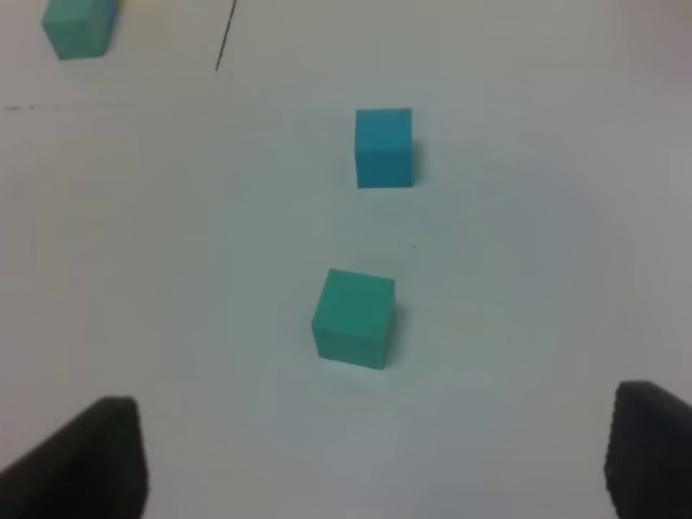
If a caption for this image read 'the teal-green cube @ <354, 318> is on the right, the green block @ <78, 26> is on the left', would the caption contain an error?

no

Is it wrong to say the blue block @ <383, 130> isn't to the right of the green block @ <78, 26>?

yes

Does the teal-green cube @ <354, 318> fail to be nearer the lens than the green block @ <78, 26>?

no

